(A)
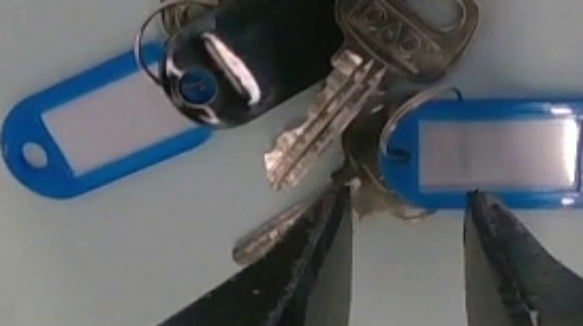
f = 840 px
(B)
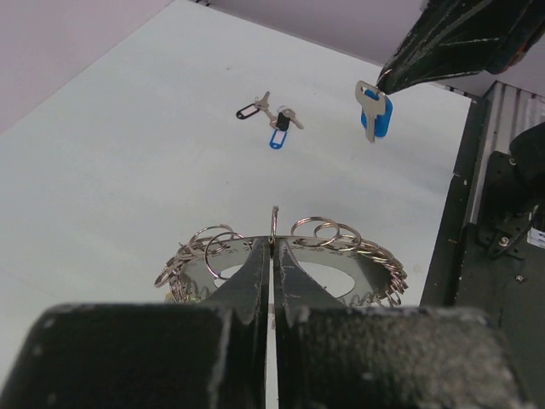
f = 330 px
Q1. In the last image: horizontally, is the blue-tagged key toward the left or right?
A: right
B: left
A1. A

